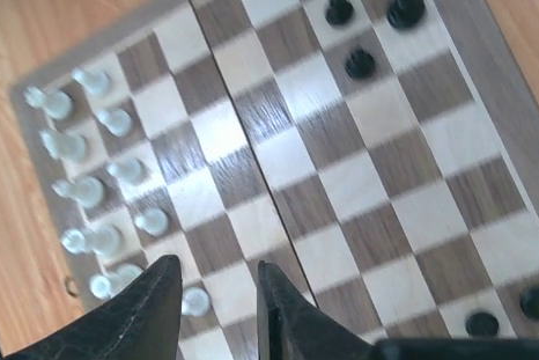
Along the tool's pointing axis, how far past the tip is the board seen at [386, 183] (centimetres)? 10.1 centimetres
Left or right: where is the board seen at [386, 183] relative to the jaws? Right
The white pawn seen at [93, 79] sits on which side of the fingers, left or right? Left
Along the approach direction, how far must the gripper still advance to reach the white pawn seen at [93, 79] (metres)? 0.182 metres
